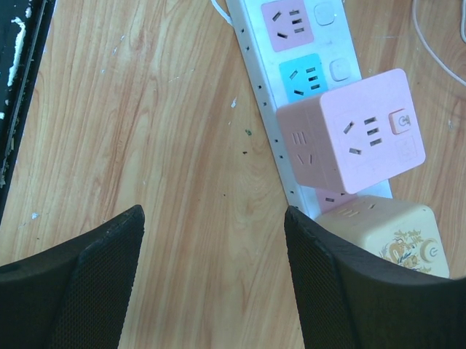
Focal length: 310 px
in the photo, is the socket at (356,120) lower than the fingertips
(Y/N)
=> N
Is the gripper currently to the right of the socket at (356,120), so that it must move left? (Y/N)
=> N
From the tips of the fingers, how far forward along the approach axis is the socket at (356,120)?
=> roughly 5.2 centimetres
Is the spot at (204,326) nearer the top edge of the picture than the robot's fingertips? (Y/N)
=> N
